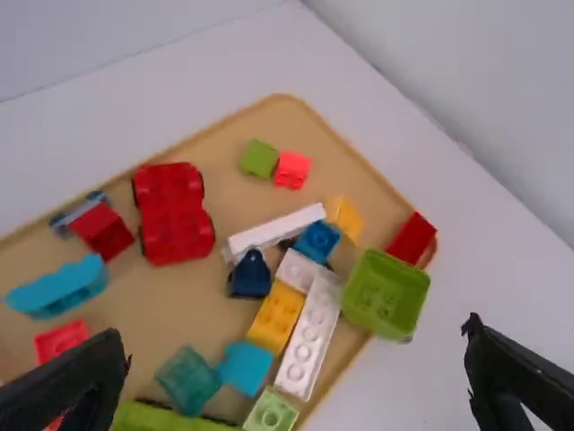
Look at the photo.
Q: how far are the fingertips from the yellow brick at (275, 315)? 20.6 cm.
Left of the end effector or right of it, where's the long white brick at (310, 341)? Right.
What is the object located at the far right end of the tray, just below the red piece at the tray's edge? It is a light green, open, box-shaped plastic toy piece.
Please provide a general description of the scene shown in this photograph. A tan tray with rounded corners rests on a pale surface and holds an assortment of colourful plastic toy bricks and pieces. The pieces include red, green, blue, teal, yellow and white items scattered across the tray. Two dark gripper fingers are visible at the lower left and lower right of the view.
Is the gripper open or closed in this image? The gripper is open, with its two fingers spread widely apart.
